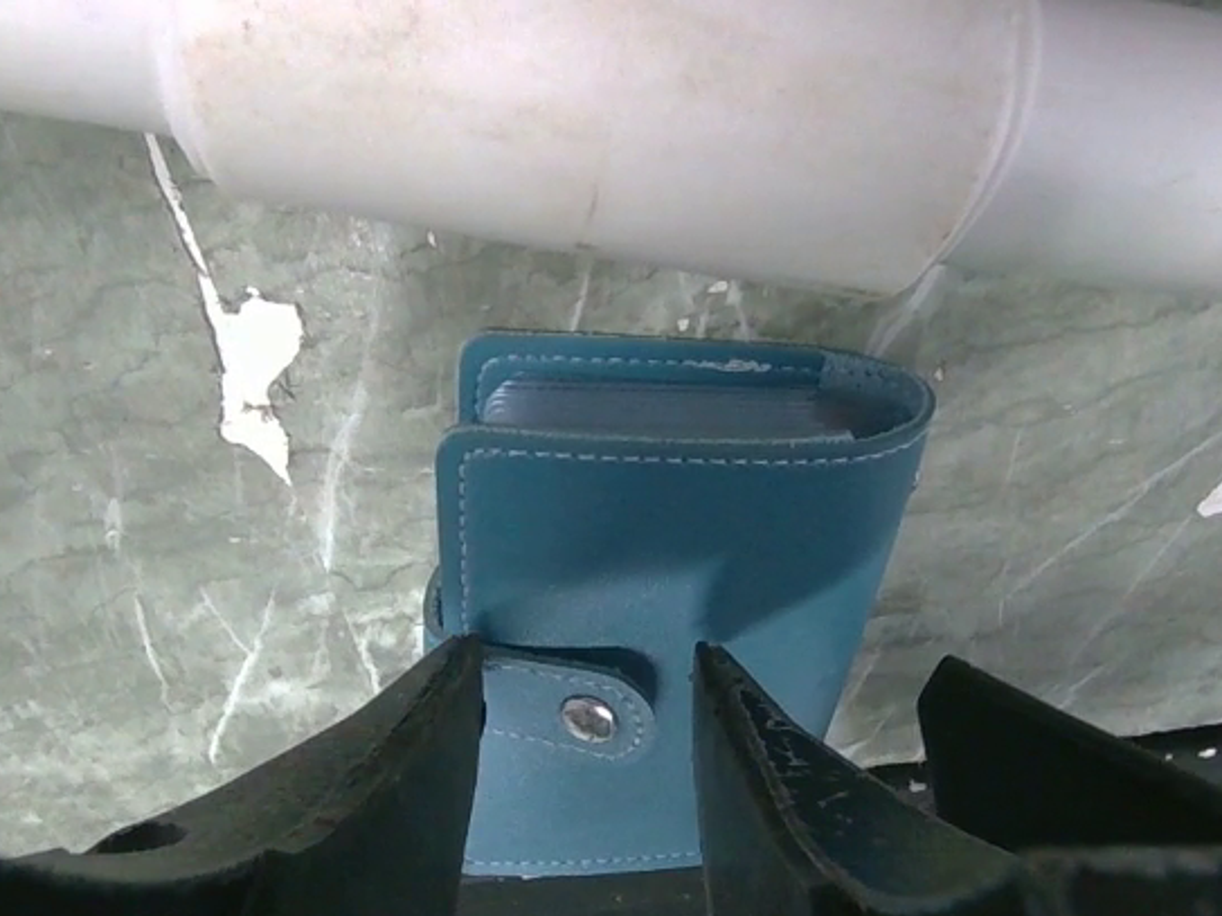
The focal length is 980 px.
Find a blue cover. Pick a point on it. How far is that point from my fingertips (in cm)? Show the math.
Where the fingertips would meet: at (585, 660), depth ≈ 14.9 cm
Blue cover: at (638, 545), depth ≈ 14.2 cm
Forward = object depth - fingertip depth = 14.2 - 14.9 = -0.7 cm
Right of the fingertips ≈ 0.8 cm
Down from the fingertips ≈ -1.8 cm
Total distance = √(forward² + right² + down²) = √((-0.7)² + 0.8² + (-1.8)²) = 2.1 cm
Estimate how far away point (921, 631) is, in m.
0.20
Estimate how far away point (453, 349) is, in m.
0.15
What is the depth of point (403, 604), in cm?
18.7
